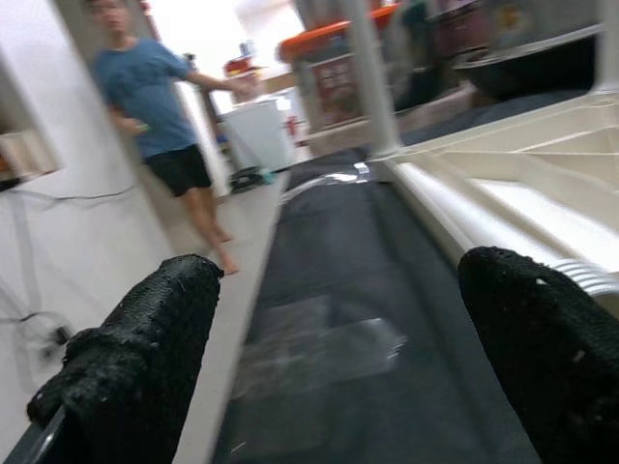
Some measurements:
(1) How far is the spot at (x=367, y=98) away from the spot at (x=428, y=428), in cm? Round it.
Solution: Around 47 centimeters.
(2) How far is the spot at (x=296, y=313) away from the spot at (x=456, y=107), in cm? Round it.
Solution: Around 101 centimeters.
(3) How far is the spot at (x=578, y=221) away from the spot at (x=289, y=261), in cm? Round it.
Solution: Around 26 centimeters.
